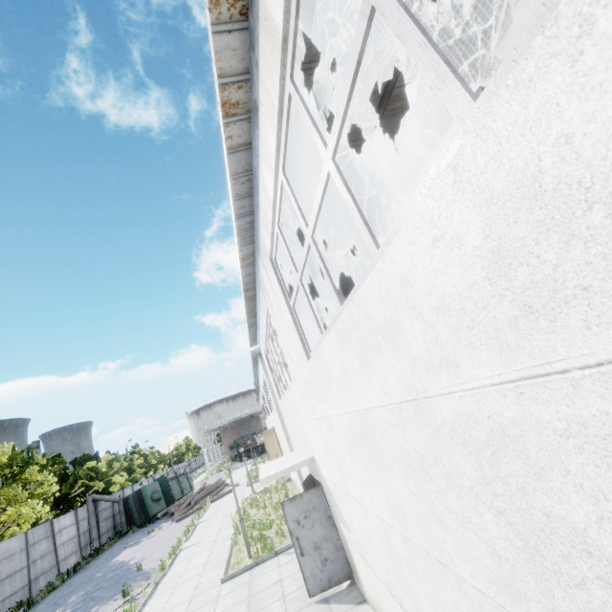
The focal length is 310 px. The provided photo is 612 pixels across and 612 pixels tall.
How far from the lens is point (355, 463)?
4.32m

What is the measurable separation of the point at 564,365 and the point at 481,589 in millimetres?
2033

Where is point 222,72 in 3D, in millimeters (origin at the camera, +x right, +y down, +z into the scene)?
(-964, -2694, 3525)

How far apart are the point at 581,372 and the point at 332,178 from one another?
2.27 meters

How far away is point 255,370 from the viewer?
21.6 m

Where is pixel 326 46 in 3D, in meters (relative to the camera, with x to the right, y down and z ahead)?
(0.26, -3.24, 3.82)

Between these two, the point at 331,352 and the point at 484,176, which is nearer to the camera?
the point at 484,176

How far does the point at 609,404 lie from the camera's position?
1.03m

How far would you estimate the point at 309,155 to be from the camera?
17.6 feet

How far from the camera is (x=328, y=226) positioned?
795 cm

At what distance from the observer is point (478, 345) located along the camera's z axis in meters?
1.50

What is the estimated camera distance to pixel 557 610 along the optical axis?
152cm

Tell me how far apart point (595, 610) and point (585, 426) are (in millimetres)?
907

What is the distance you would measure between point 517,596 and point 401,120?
646 cm

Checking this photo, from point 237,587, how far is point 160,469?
8367 centimetres

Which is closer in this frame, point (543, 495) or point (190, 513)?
point (543, 495)

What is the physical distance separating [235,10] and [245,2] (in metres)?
0.12

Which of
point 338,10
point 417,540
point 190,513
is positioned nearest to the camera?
point 417,540

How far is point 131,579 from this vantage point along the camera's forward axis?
48.5 ft

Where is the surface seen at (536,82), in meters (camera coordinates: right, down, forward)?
(0.72, -0.70, 0.96)

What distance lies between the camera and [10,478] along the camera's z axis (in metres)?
21.2

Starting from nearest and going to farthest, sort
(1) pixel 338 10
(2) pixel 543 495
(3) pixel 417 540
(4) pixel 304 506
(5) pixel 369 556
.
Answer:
(2) pixel 543 495 < (3) pixel 417 540 < (1) pixel 338 10 < (5) pixel 369 556 < (4) pixel 304 506

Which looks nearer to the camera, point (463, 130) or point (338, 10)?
point (463, 130)
